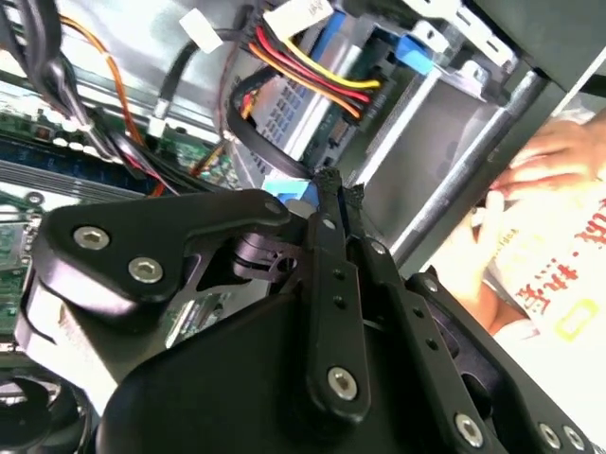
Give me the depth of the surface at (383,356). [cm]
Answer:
8.3
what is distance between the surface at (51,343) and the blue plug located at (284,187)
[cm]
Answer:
12.3
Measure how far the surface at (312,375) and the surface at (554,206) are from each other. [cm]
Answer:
67.6
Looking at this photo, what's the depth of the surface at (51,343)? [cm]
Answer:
7.4
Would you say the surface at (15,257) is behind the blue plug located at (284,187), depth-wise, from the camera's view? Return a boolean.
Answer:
true
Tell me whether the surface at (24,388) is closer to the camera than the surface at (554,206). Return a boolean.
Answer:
true
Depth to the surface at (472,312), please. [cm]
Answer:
59.9
